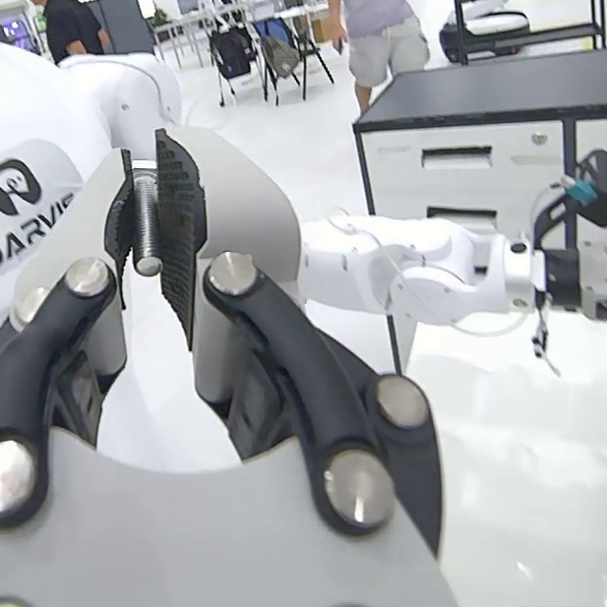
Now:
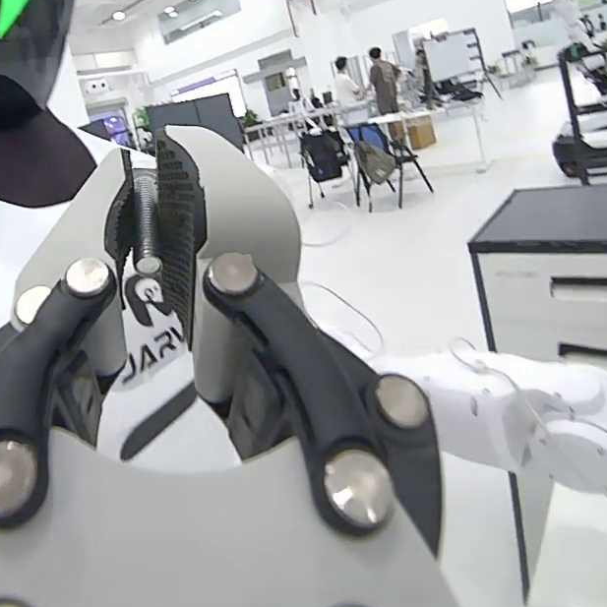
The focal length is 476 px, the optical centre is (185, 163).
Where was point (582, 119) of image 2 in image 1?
[466, 7]
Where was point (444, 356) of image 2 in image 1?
[320, 223]
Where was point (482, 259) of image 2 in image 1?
[365, 137]
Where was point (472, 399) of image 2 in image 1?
[343, 257]
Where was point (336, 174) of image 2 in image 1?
[245, 70]
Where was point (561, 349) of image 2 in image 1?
[429, 212]
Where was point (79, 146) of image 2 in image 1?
out of view
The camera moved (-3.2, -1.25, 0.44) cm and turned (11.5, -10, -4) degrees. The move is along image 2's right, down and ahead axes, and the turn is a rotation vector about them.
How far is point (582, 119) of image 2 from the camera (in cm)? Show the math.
In image 1: (466, 7)
Lens distortion: too large to triangulate
Depth ≈ 294.4 cm
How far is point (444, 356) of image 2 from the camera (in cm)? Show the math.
In image 1: (320, 223)
Lens distortion: too large to triangulate
Depth ≈ 51.2 cm
